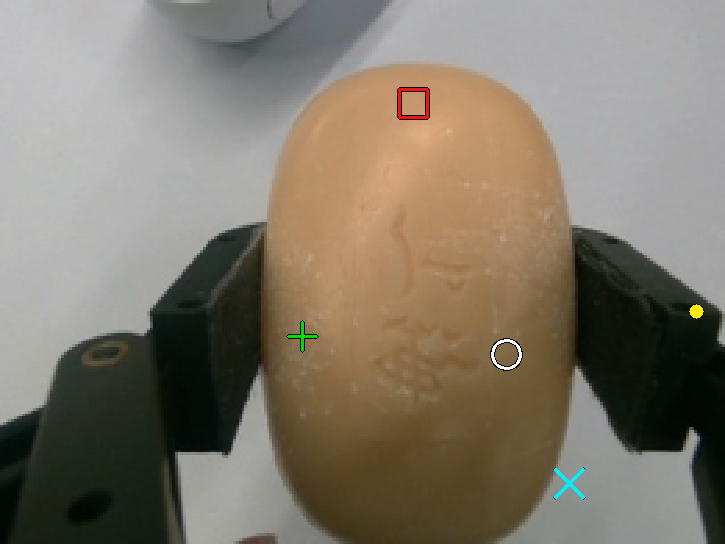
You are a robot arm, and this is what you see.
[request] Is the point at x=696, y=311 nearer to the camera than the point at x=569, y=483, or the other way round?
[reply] The point at x=696, y=311 sits closer.
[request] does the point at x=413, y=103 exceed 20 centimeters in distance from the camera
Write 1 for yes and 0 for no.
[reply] 0
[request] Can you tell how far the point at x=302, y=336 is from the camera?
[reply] About 8.0 centimeters from the camera.
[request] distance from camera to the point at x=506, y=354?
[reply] It's roughly 7.7 centimeters from the lens.
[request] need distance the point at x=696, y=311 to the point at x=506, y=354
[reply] It's about 2.8 centimeters.
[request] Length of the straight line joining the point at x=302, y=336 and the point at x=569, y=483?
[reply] About 15.8 centimeters, straight-line.
